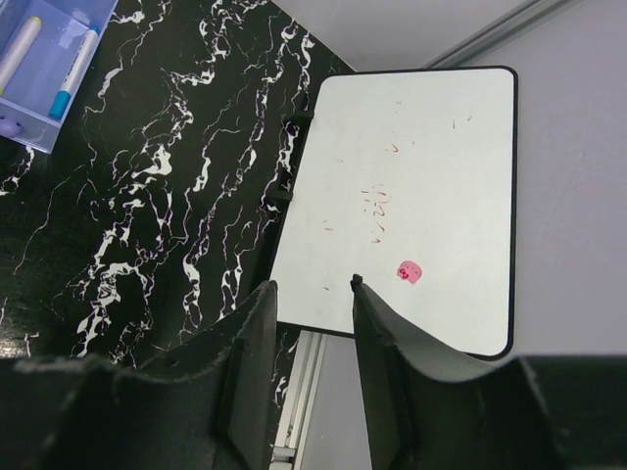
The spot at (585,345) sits 36.9cm from the camera.
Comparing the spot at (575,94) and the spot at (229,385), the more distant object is the spot at (575,94).
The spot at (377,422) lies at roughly 9.3cm from the camera.
